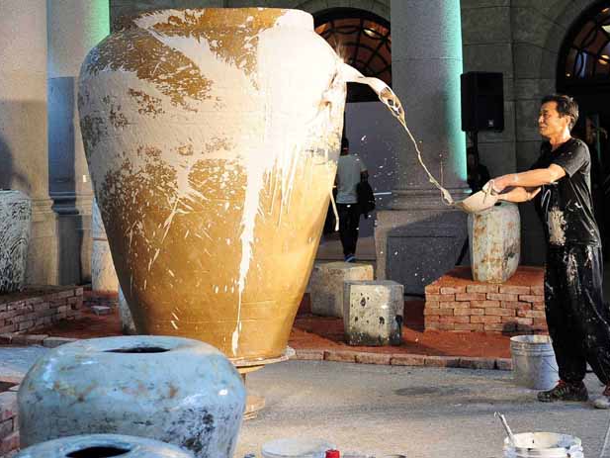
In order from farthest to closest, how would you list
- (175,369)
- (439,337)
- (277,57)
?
(439,337), (277,57), (175,369)

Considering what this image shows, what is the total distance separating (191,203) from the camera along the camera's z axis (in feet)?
16.5

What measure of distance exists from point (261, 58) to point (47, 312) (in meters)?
4.56

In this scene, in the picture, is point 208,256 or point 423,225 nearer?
point 208,256

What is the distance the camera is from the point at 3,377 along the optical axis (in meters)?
5.25

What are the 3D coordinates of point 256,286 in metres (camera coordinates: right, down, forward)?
(-0.24, 0.28, 5.20)

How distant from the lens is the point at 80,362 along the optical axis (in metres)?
3.31

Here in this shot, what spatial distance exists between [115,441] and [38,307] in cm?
629

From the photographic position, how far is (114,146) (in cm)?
513

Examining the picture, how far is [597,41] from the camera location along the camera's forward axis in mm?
14846

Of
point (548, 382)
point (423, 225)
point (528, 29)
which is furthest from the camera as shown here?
point (528, 29)

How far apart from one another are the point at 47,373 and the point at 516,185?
3.04m

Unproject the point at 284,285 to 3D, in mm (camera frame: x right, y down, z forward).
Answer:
(-104, 283, 5308)

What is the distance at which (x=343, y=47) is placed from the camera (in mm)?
16085

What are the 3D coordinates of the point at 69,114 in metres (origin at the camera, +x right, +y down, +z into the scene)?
(-2.73, -1.33, 12.24)

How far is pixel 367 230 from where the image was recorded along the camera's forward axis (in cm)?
1825

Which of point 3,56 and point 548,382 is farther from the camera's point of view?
point 3,56

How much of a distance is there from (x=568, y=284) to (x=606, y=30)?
10.1 metres

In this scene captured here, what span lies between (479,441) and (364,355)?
245cm

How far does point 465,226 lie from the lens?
10.2 metres

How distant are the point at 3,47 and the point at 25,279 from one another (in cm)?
237

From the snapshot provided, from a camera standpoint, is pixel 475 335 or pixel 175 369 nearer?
pixel 175 369

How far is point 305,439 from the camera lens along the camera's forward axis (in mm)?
4164
